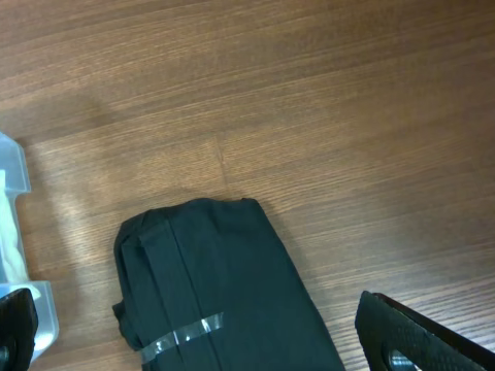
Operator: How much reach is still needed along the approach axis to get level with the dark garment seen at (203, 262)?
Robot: 18.3 cm more.
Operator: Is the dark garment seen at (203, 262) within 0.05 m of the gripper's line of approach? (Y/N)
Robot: N
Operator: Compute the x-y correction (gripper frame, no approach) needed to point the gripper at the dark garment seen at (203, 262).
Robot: The gripper should go 0.2 cm to the left and 12.5 cm down.
